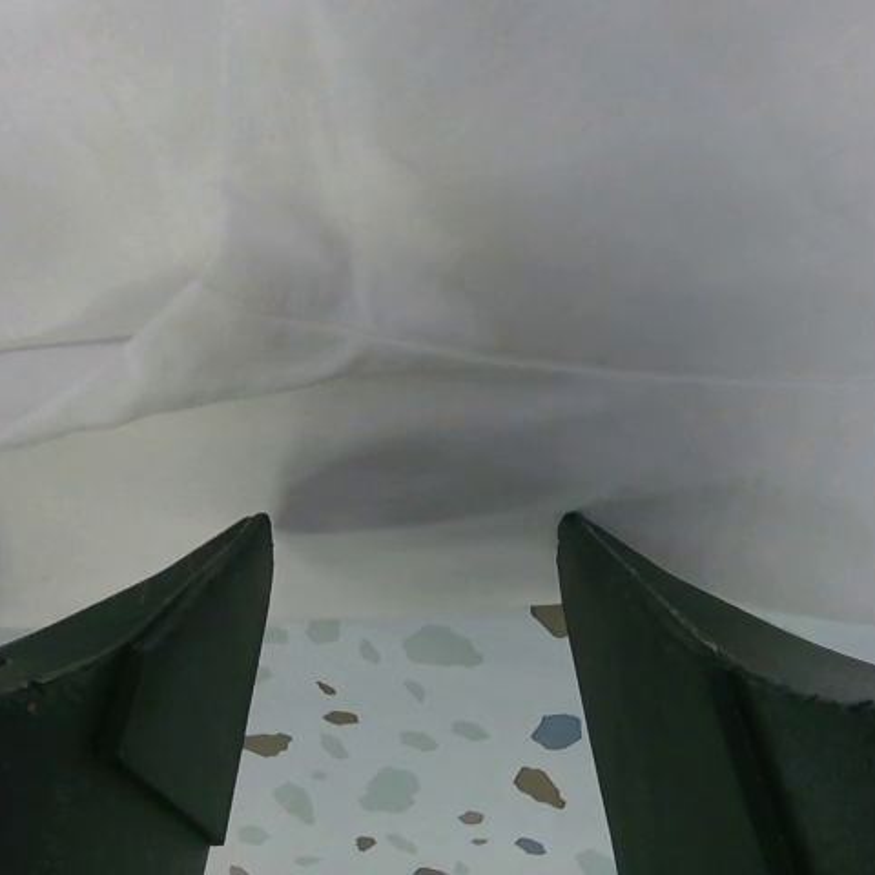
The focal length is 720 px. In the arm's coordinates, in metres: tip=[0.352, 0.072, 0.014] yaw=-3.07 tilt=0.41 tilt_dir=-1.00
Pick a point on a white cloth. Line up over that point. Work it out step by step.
White cloth: pixel (638, 263)
Where the gripper would land: (422, 513)
Error right in the picture ~ 0.037 m
Error up in the picture ~ 0.057 m
Picture right, in the arm's axes = (cos(yaw), sin(yaw)) = (cos(-3.07), sin(-3.07)) = (-0.997, -0.072)
Picture up, in the arm's axes = (-sin(yaw), cos(yaw)) = (0.072, -0.997)
Move = error right * picture right + error up * picture up = 0.037 * (-0.997, -0.072) + 0.057 * (0.072, -0.997) = (-0.033, -0.059) m
Goal = tip + move = (0.352, 0.072) + (-0.033, -0.059) = (0.319, 0.013) m
Distance to move = sqrt((-0.033)**2 + (-0.059)**2) = 0.068 m
Lined up to begin with (within 0.02 m)? 0.068 >= 0.02, so no
